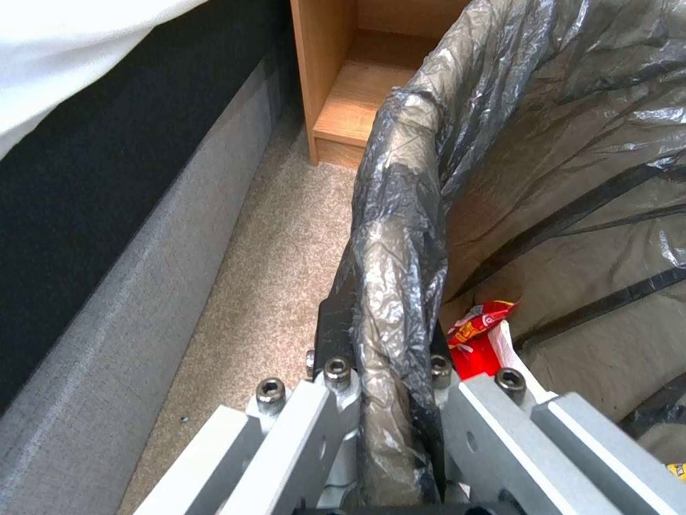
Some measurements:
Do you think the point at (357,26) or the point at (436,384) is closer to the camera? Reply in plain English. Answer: Between the point at (357,26) and the point at (436,384), the one closer to the camera is the point at (436,384).
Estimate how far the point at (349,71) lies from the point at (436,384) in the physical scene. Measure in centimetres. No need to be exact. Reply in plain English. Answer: The vector from the point at (436,384) to the point at (349,71) has a length of 76 centimeters.
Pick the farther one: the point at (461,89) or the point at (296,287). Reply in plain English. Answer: Seen from the camera, of the point at (461,89) and the point at (296,287) the further one is the point at (296,287).
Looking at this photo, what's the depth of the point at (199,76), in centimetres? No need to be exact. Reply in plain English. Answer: The point at (199,76) has a depth from the camera of 45 centimeters.
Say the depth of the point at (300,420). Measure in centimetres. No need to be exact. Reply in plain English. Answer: The point at (300,420) is at a depth of 8 centimeters.
